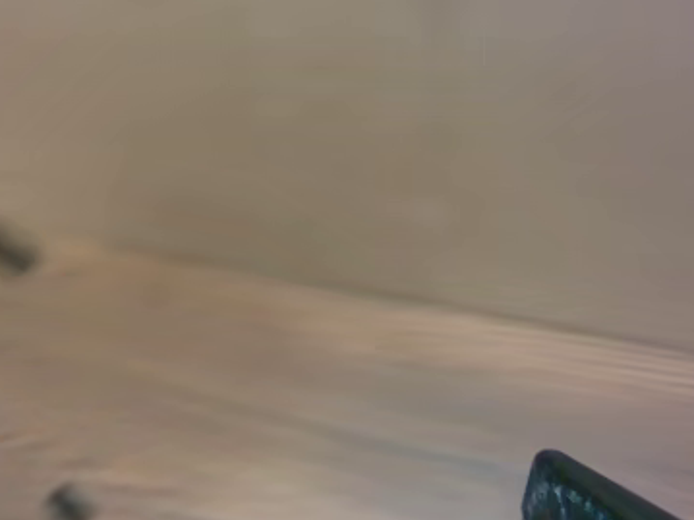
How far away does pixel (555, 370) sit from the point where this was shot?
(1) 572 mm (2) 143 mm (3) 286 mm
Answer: 1
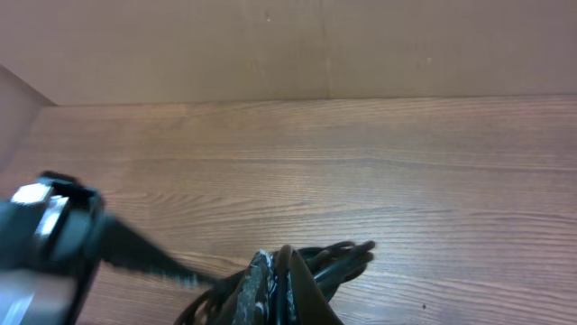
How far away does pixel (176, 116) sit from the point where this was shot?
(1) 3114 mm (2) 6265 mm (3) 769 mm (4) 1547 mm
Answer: 3
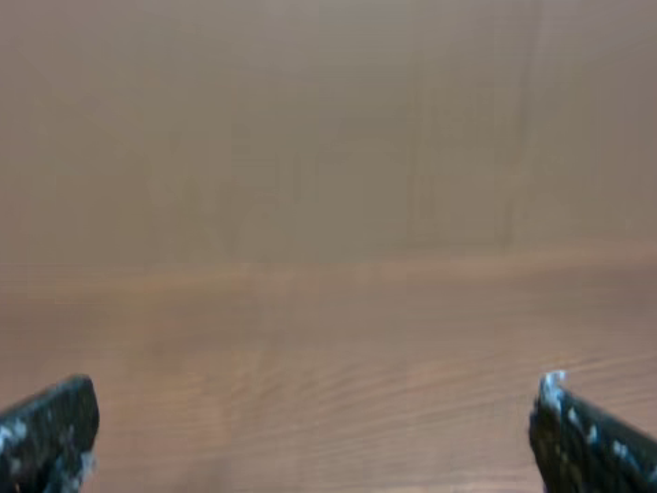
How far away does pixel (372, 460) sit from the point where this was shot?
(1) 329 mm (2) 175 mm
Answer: 1
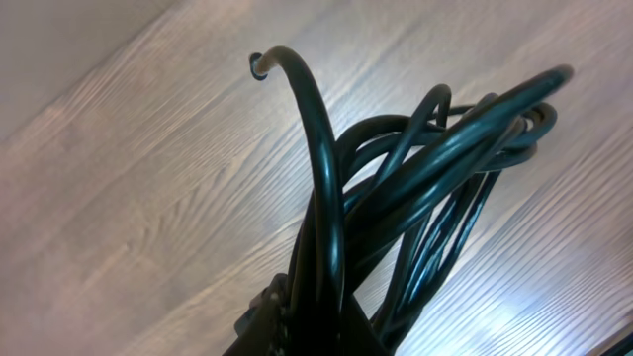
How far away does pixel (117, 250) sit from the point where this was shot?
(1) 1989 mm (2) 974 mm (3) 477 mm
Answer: 3
